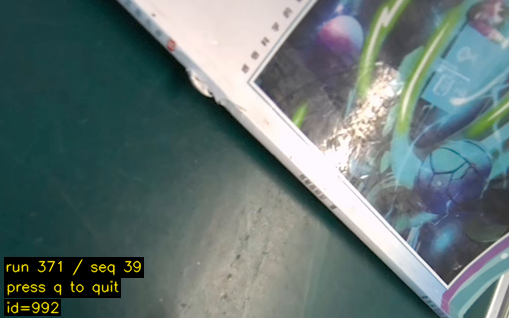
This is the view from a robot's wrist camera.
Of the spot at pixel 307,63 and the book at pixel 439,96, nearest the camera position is the spot at pixel 307,63.
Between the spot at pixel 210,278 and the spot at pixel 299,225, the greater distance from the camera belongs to the spot at pixel 299,225.
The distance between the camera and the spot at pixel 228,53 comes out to 13.2 centimetres.
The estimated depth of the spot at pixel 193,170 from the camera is 13.1 centimetres.
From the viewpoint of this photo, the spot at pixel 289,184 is 15.0 centimetres away.
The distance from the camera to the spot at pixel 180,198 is 12.7 centimetres.
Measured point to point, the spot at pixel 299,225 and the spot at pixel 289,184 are 1.9 centimetres apart.
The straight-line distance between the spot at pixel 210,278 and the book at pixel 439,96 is 13.0 centimetres.
